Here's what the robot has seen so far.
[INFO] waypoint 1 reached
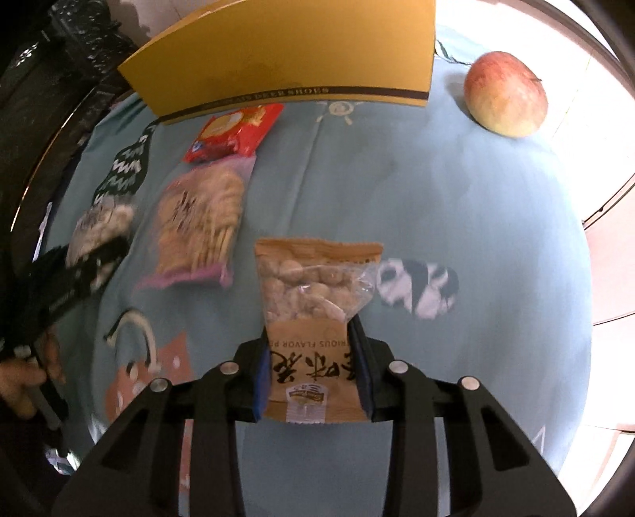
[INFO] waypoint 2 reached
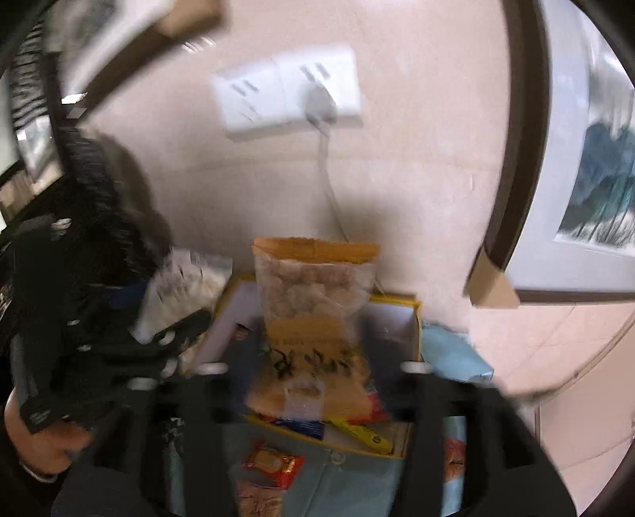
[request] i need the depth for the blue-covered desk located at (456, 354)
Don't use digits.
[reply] thirty-six centimetres
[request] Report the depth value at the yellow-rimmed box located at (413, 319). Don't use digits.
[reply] thirty-five centimetres
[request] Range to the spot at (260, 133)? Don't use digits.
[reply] twenty-seven centimetres
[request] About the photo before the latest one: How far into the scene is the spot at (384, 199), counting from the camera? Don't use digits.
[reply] sixteen centimetres
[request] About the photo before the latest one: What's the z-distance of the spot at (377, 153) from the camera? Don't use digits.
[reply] seventeen centimetres
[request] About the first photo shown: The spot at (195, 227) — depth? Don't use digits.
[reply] fifteen centimetres
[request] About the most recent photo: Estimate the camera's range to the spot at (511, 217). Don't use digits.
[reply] twenty-one centimetres
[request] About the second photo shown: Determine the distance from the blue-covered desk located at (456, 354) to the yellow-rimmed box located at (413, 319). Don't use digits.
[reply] thirteen centimetres
